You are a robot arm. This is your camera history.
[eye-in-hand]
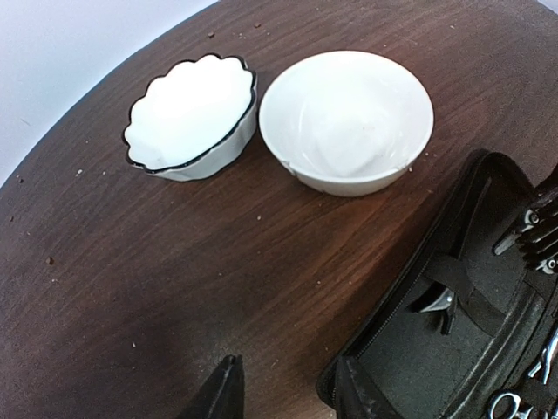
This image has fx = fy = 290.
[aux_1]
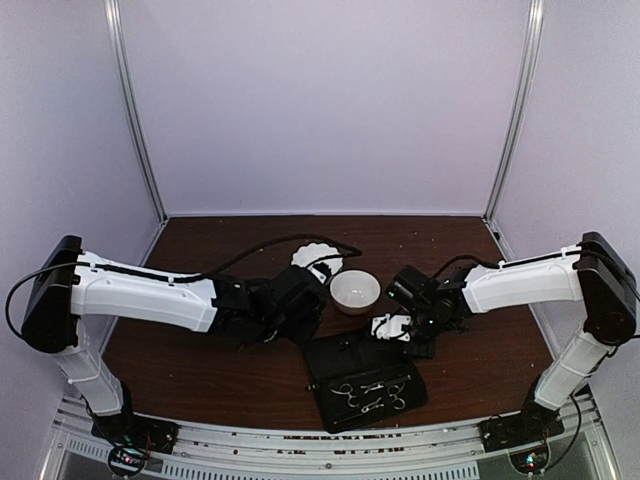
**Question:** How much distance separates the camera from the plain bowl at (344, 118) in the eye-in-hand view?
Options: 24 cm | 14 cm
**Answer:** 24 cm

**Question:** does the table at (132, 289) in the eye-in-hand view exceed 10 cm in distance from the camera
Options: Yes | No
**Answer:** Yes

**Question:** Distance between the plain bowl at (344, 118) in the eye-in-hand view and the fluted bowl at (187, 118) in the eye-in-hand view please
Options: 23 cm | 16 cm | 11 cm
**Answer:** 16 cm

